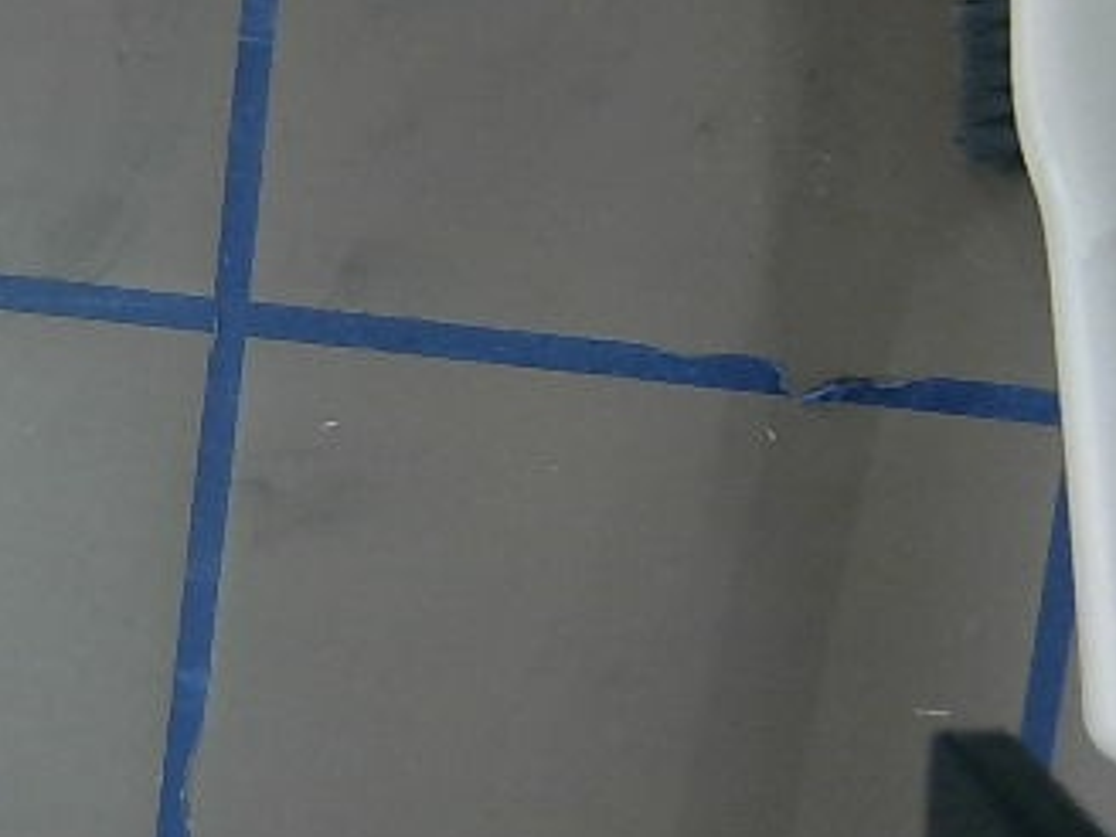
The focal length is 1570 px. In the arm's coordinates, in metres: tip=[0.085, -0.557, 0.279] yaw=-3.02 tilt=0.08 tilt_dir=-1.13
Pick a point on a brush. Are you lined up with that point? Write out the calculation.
Brush: pixel (1073, 1)
Where the gripper would land: (393, 397)
Error right in the picture ~ 0.162 m
Error up in the picture ~ 0.101 m
Picture right, in the arm's axes = (cos(yaw), sin(yaw)) = (cos(-3.02), sin(-3.02)) = (-0.993, -0.121)
Picture up, in the arm's axes = (-sin(yaw), cos(yaw)) = (0.121, -0.993)
Move = error right * picture right + error up * picture up = 0.162 * (-0.993, -0.121) + 0.101 * (0.121, -0.993) = (-0.149, -0.120) m
New position = tip + move = (0.085, -0.557) + (-0.149, -0.120) = (-0.064, -0.677) m
Length of the move = sqrt((-0.149)**2 + (-0.120)**2) = 0.191 m
Lined up (within 0.02 m)? 0.191 >= 0.02, so no
